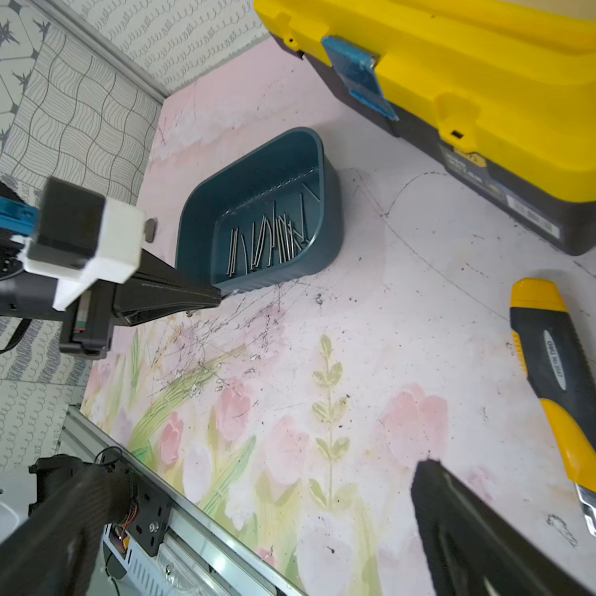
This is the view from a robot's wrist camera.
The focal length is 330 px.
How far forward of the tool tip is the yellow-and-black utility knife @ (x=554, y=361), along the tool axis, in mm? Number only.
123

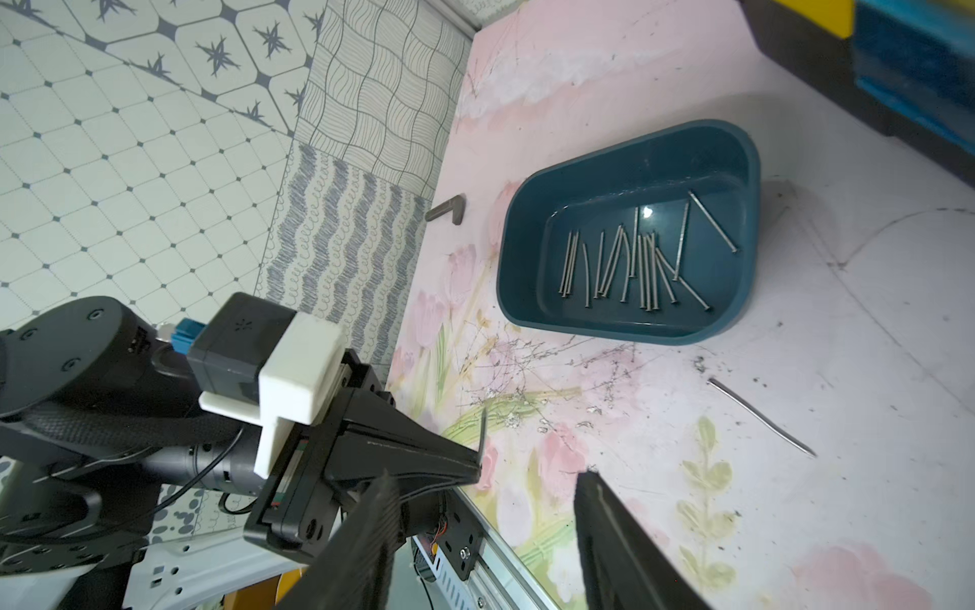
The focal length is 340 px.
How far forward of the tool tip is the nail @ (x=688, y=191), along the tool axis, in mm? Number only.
265

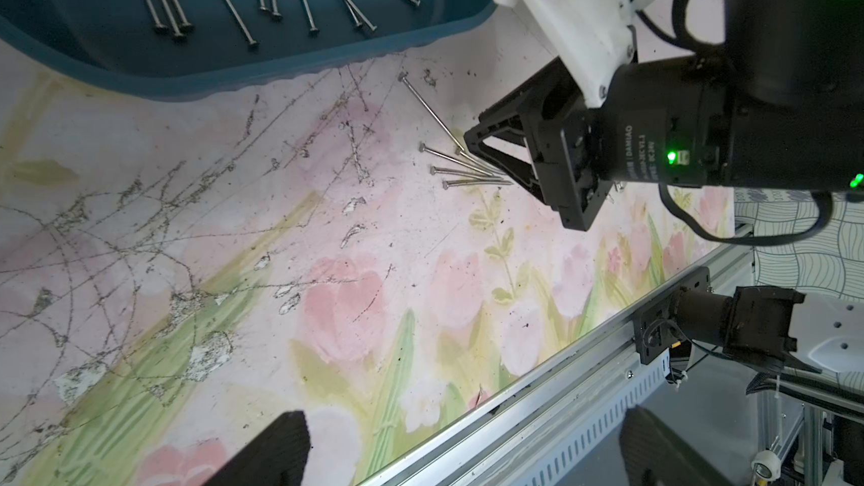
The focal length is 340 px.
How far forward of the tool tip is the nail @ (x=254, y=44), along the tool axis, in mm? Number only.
162

